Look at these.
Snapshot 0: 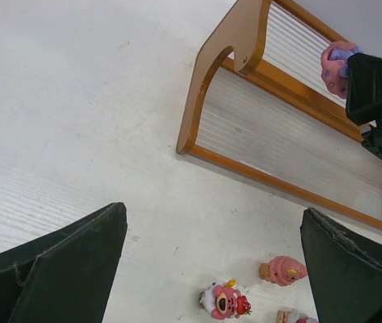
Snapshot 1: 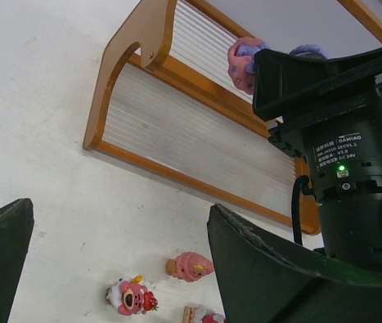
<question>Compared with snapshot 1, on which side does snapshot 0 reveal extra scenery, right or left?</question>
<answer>left</answer>
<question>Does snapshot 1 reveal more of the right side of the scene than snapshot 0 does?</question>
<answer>yes</answer>
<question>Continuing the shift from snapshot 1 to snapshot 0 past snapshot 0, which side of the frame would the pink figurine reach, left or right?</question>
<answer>right</answer>
